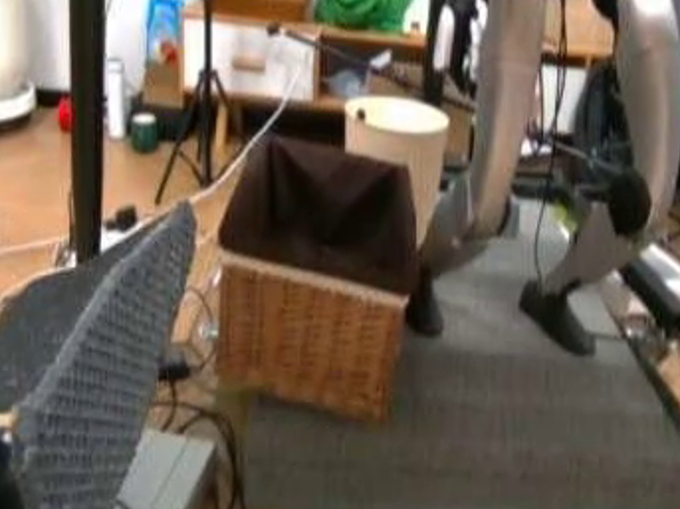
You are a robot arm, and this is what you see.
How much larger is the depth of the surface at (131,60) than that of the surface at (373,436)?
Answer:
1.61 meters
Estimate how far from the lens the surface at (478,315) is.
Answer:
1.40 meters
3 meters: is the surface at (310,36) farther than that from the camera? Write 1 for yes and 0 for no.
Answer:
0
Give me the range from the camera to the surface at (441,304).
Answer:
1.43 meters
